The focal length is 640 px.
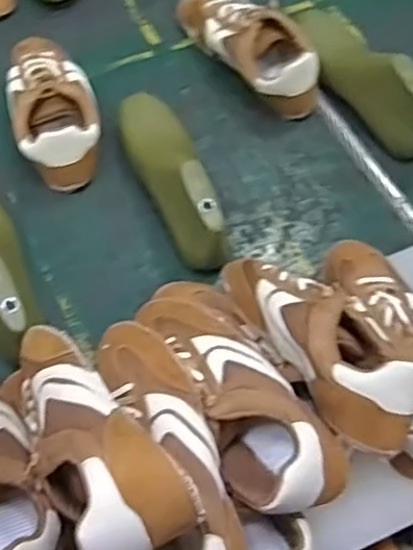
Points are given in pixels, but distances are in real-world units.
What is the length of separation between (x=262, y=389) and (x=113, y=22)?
2.067 ft

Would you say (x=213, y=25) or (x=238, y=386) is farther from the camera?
(x=213, y=25)

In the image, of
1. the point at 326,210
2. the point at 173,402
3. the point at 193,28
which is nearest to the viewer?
the point at 173,402

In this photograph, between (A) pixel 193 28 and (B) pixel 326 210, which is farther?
(A) pixel 193 28

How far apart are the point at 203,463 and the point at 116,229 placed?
365 mm

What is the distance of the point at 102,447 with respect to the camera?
1.303ft

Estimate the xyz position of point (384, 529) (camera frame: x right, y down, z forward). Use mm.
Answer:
(153, 225, 579)

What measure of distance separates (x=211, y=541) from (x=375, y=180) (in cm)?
53.7

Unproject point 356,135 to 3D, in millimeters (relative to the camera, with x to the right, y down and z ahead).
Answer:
(182, -172, 862)

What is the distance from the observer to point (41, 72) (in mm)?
779

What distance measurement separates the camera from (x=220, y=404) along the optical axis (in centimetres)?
51.6

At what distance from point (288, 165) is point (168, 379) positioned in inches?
15.81

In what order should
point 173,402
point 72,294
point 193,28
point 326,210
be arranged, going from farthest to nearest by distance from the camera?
point 193,28
point 326,210
point 72,294
point 173,402

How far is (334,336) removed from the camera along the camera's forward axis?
1.753ft

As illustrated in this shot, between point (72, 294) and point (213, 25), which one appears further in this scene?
point (213, 25)

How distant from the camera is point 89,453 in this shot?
39.8 cm

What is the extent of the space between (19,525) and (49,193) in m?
0.414

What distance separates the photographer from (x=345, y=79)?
844 mm

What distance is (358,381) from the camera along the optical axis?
509 mm

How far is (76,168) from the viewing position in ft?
2.503

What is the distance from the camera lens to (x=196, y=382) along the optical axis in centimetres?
53.0

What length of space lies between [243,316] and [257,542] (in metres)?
0.205

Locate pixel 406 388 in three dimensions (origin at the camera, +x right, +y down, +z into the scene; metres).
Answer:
(0.148, 0.088, 0.511)
